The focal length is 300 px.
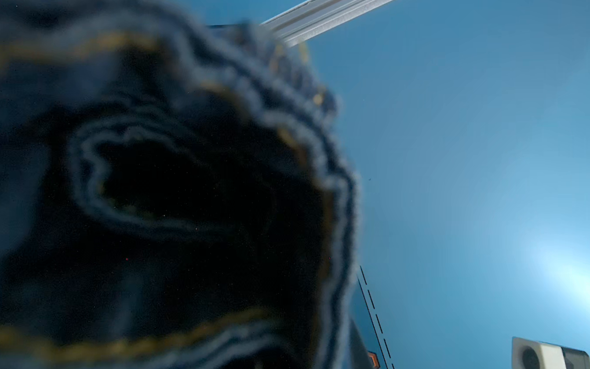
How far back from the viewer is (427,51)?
1.676 feet

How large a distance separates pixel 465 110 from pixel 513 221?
0.20 m

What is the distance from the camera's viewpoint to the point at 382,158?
0.55m

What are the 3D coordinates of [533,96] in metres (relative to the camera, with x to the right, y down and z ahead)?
(0.414, -0.144, 0.481)

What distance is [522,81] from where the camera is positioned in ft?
1.58

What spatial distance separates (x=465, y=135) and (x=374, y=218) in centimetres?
21.5

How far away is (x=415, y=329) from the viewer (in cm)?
56.1

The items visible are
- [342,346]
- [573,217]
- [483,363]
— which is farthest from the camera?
[483,363]

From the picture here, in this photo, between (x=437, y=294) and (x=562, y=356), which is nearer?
(x=562, y=356)

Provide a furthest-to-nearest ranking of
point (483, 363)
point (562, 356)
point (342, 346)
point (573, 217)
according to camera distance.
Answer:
1. point (483, 363)
2. point (573, 217)
3. point (562, 356)
4. point (342, 346)

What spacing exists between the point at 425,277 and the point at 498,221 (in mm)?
159

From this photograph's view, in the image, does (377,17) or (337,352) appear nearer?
(337,352)

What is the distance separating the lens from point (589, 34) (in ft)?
1.49

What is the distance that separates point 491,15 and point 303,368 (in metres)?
0.63

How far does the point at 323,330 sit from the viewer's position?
65mm

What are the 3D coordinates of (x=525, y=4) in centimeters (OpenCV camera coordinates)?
(40.1, -29.3, 46.9)

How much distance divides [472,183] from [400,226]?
14.6 cm

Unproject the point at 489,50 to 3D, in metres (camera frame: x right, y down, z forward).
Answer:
(0.347, -0.223, 0.489)

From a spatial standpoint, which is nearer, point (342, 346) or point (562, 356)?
point (342, 346)

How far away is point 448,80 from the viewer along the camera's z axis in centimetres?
50.8

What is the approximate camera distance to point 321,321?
65 mm

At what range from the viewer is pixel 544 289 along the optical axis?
50.3 cm

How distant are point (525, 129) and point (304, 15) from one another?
43.4 centimetres
